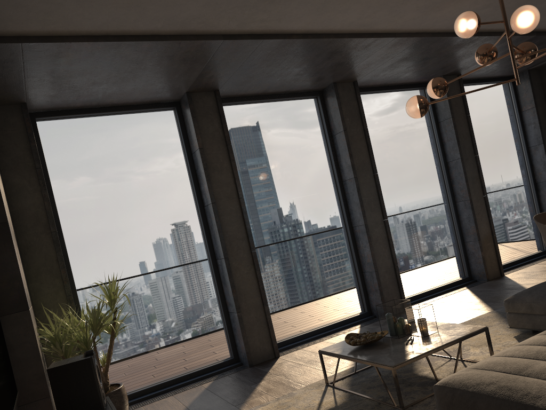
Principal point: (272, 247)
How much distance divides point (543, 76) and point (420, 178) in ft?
9.99

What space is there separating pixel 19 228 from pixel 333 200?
3.59 metres

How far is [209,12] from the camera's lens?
3530mm

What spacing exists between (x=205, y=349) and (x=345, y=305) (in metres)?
1.91

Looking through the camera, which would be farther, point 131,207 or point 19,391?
point 131,207

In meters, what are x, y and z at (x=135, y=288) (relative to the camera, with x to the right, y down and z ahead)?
(-1.43, 0.41, 4.89)

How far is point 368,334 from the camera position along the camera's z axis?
382 cm

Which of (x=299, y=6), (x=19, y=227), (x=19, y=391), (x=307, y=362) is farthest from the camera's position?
(x=307, y=362)

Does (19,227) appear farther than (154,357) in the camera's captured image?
No

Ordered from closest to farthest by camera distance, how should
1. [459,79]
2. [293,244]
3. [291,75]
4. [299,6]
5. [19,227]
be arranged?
[299,6] < [19,227] < [291,75] < [293,244] < [459,79]

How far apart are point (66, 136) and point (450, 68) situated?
16.4 feet

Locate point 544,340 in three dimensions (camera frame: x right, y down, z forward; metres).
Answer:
(1.57, 0.54, 2.73)

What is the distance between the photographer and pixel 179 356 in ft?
16.5

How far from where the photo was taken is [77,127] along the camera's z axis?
4.76 meters

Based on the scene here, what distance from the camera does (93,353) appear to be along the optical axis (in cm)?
276

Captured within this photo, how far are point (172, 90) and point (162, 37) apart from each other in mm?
1147

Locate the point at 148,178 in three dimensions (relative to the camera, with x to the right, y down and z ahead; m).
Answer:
(-1.33, -0.75, 5.04)

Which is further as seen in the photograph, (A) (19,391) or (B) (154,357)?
(B) (154,357)

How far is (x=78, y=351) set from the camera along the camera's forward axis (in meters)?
3.72

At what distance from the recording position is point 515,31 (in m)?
3.41

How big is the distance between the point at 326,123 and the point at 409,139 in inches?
56.3

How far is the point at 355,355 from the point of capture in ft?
11.5

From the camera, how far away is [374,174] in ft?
19.7
